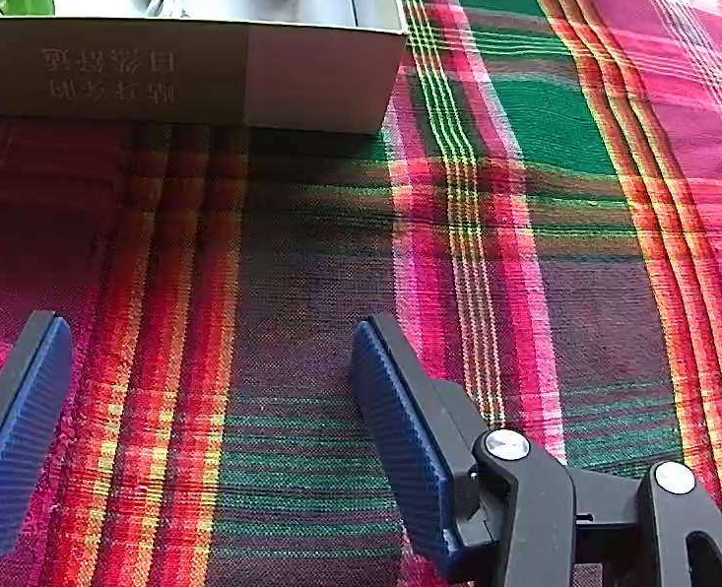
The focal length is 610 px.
[INFO] depth reading for point [349, 301] (meters): 0.138
[INFO] point [525, 160] depth (from camera) (meters): 0.166
[INFO] Distance (point [609, 311], point [349, 301]) (meters): 0.070
[INFO] excess range of point [697, 160] relative to point [160, 65] (meters): 0.057
[INFO] camera range to point [139, 64] (meters): 0.129
[INFO] est. distance point [160, 65] to point [139, 64] (meters): 0.005
[INFO] distance from camera to point [591, 428] (meters): 0.134
